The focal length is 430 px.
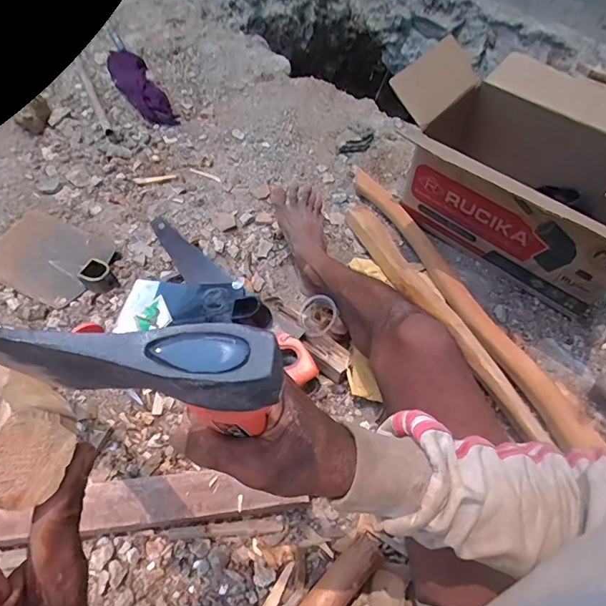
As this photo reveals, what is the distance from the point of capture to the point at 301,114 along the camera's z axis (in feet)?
3.651

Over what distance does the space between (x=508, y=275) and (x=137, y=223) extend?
791 millimetres

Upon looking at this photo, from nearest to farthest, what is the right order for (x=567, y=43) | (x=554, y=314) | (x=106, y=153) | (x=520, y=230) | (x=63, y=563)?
(x=63, y=563) → (x=520, y=230) → (x=554, y=314) → (x=106, y=153) → (x=567, y=43)

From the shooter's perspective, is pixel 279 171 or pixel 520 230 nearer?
pixel 520 230

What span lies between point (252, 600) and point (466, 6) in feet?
5.474

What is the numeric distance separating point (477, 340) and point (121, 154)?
89.4cm

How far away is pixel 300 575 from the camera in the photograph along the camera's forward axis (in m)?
0.534

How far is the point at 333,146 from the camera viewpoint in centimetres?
106.6

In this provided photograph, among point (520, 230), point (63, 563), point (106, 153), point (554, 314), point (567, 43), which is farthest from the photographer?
point (567, 43)

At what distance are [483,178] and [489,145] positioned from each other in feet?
1.256

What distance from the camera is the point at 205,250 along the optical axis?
0.894 metres

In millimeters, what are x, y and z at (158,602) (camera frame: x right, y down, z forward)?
(-177, 366, 521)

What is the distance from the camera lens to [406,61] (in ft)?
5.598

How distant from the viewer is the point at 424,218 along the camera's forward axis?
0.914 meters

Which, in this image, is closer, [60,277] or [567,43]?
[60,277]

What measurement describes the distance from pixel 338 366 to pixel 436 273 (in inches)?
11.65

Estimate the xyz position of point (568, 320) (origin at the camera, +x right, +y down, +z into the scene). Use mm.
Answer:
(533, 36, 861)

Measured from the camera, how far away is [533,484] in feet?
1.064

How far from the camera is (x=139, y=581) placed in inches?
20.94

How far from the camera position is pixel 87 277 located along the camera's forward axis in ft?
2.564

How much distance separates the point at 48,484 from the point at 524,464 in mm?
325

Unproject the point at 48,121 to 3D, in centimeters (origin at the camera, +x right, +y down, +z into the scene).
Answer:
(-63.2, -44.9, 106.1)

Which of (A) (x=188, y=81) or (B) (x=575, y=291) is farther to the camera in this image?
(A) (x=188, y=81)
